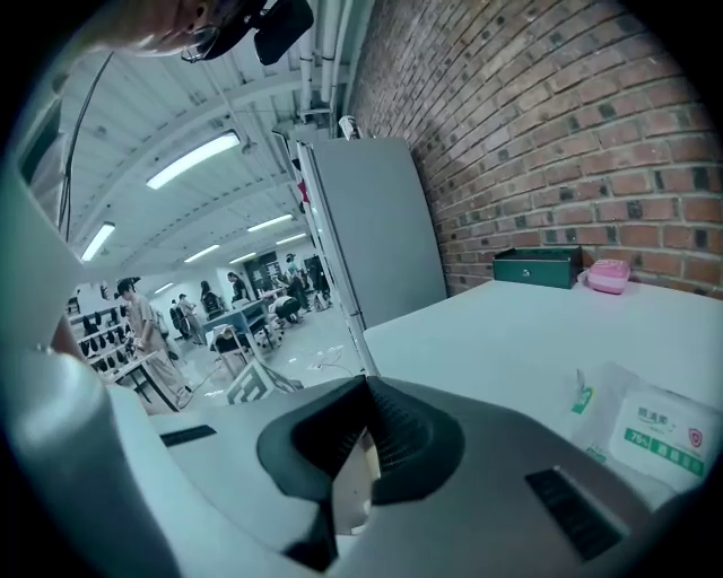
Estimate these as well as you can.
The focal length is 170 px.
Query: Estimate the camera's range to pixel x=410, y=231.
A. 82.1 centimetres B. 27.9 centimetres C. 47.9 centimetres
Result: A.
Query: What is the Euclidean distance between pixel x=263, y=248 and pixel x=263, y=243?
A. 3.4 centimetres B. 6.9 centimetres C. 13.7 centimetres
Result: C.
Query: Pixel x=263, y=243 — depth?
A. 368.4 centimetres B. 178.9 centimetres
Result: A.
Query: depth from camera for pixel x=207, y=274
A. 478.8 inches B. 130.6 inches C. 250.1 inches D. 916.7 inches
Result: B.
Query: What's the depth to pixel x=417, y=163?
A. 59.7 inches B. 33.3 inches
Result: B.
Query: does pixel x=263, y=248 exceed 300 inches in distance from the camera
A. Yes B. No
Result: B.
